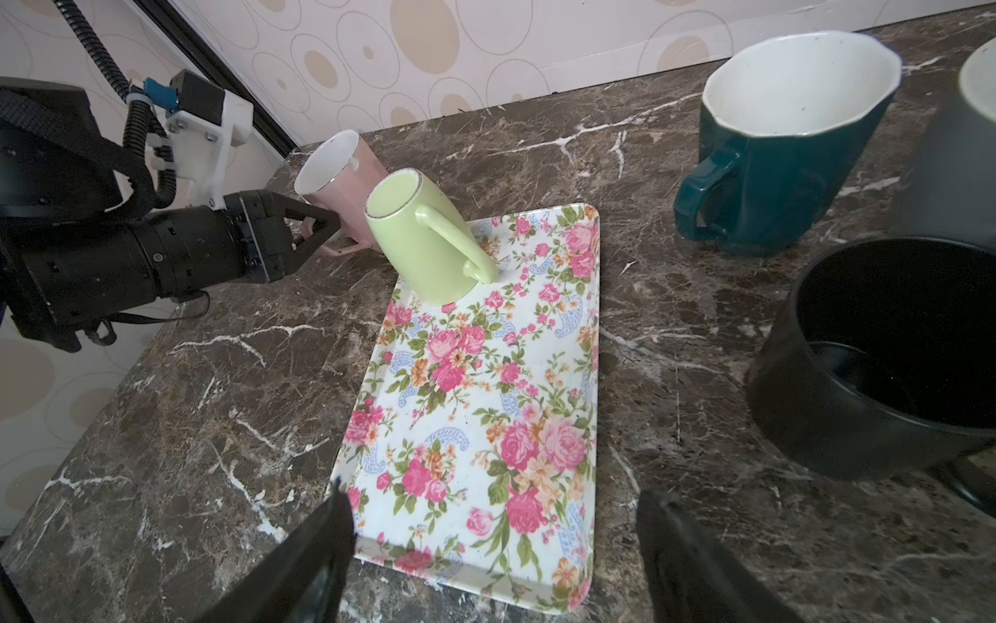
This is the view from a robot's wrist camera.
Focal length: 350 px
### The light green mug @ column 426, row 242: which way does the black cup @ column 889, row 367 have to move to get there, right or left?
Left

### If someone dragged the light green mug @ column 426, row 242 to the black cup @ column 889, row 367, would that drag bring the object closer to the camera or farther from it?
Closer

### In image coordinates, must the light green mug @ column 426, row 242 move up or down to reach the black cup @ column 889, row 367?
Down

